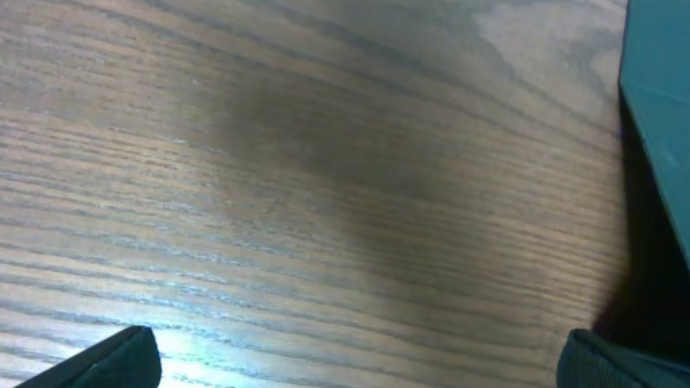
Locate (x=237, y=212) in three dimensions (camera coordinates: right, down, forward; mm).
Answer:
(-53, 9, 221)

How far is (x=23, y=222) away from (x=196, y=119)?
9.0cm

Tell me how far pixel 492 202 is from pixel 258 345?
0.493 feet

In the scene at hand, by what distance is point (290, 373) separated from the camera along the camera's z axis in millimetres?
220

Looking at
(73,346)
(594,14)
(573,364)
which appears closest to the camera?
(573,364)

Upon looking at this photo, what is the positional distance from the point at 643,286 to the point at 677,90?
0.442 ft

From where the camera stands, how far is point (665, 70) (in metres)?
0.287

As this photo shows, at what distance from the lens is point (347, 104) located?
0.779ft

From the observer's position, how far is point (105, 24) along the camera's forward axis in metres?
0.215

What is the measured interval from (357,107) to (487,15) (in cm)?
10.1

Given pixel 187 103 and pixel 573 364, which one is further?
pixel 187 103

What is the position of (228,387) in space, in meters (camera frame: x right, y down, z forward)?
(-0.057, 0.094, 0.213)

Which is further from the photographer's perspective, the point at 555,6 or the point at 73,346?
the point at 555,6

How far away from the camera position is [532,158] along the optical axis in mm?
260

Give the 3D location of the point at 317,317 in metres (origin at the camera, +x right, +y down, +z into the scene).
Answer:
(-0.014, 0.063, 0.225)

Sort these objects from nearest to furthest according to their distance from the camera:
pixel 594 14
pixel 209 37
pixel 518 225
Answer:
pixel 209 37
pixel 518 225
pixel 594 14

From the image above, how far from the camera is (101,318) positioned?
20.3 centimetres

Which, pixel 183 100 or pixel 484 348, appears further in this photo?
pixel 484 348

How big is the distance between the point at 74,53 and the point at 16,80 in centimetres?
2.8

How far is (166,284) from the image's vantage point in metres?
0.211

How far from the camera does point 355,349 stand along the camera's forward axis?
22.7 centimetres

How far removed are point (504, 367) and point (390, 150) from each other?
0.456 ft

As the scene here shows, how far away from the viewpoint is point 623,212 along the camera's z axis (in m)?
0.271
